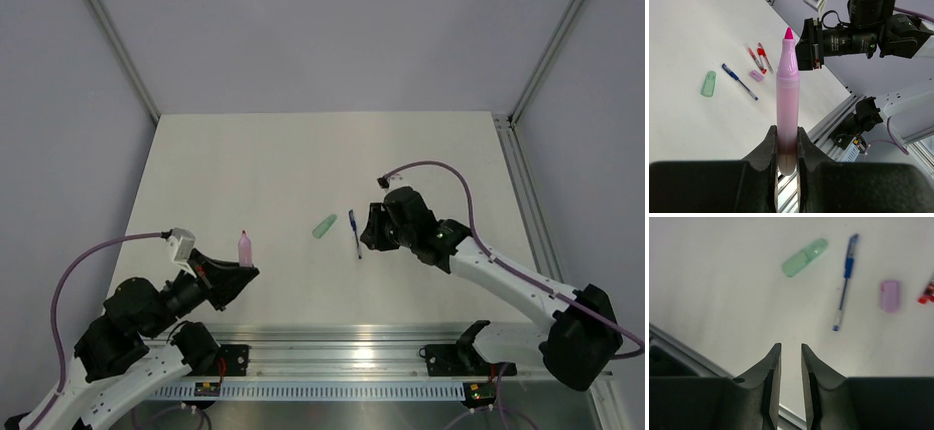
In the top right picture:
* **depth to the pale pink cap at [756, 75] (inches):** 21.3
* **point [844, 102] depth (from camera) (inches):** 29.6
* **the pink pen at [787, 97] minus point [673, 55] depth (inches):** -13.4
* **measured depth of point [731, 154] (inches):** 15.2
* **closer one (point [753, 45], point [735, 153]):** point [735, 153]
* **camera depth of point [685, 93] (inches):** 16.1
